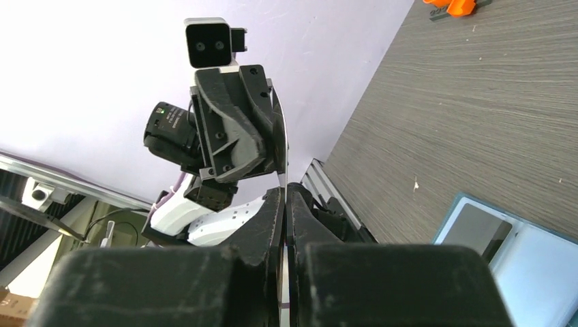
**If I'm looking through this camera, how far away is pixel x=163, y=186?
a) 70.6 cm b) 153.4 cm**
a) 70.6 cm

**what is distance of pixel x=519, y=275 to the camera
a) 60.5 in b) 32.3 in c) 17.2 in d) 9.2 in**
d) 9.2 in

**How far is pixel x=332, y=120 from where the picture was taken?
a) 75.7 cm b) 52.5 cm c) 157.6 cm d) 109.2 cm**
a) 75.7 cm

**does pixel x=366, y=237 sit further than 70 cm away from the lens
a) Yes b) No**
b) No

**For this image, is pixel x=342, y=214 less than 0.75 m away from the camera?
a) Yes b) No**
a) Yes

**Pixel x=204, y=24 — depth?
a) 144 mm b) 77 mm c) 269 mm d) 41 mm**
c) 269 mm

